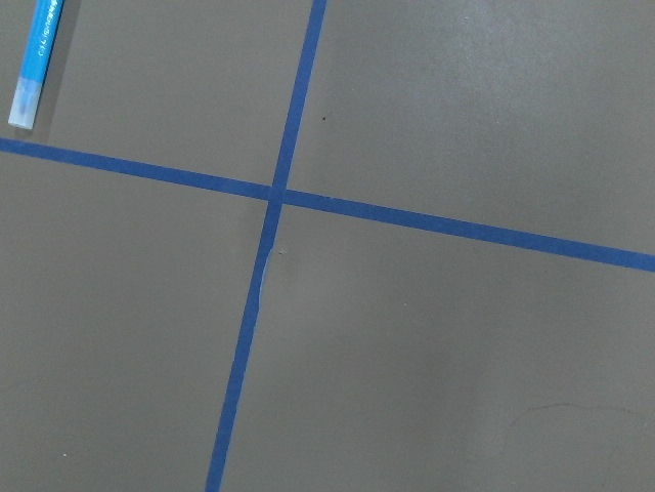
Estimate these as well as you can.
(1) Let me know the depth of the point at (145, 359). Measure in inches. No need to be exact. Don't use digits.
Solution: Thirteen inches
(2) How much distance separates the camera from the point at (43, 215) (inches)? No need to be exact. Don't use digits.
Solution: Thirteen inches
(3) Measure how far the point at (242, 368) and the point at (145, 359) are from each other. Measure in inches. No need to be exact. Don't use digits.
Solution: Three inches
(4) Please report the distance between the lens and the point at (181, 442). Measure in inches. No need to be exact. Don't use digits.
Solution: Twelve inches
